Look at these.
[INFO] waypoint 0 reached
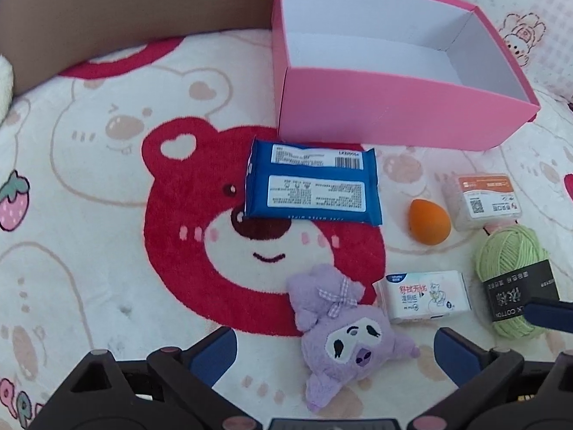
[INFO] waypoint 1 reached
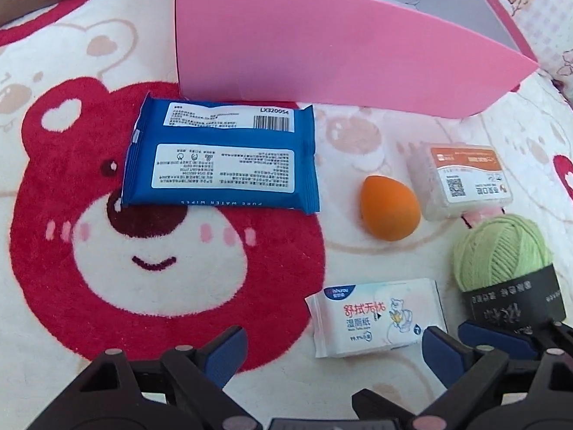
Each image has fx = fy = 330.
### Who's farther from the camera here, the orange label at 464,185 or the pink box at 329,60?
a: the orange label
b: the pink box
a

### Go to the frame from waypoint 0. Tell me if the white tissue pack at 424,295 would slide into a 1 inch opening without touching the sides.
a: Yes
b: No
b

